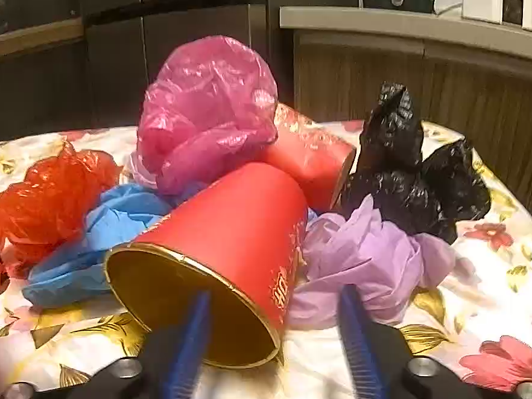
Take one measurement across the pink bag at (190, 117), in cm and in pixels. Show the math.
True size: about 9.4 cm
Opposite edges: (136, 148), (271, 72)
Size in pixels = sqrt((271 - 136)^2 + (148 - 72)^2) = 155 px
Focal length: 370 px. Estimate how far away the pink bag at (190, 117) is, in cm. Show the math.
Depth = focal length * true size / size in pixels = 370 * 9.4 / 155 = 22.4 cm
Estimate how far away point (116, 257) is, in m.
0.141
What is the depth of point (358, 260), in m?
0.159
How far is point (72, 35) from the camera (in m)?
1.065
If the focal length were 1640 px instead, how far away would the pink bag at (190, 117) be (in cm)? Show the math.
Depth = focal length * true size / size in pixels = 1640 * 9.4 / 155 = 99.5 cm
